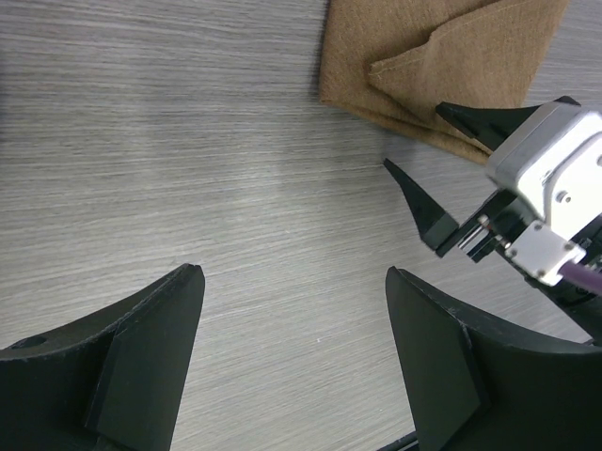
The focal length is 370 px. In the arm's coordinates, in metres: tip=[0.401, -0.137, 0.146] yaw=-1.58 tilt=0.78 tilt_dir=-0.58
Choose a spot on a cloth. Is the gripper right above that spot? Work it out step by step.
Cloth: at (400, 56)
Going straight down, the gripper lands at: (207, 214)
Gap right in the image ≈ 0.150 m
Gap up in the image ≈ 0.114 m
Image right, in the arm's axes = (cos(yaw), sin(yaw)) = (cos(-1.58), sin(-1.58)) = (-0.009, -1.000)
Image up, in the arm's axes = (-sin(yaw), cos(yaw)) = (1.000, -0.009)
Move = gap right * image right + gap up * image up = 0.150 * (-0.009, -1.000) + 0.114 * (1.000, -0.009) = (0.113, -0.151) m
New position = tip + move = (0.401, -0.137) + (0.113, -0.151) = (0.514, -0.288) m
Distance to move = sqrt(0.113^2 + (-0.151)^2) = 0.189 m
Lined up (within 0.02 m)? 0.189 >= 0.02, so no
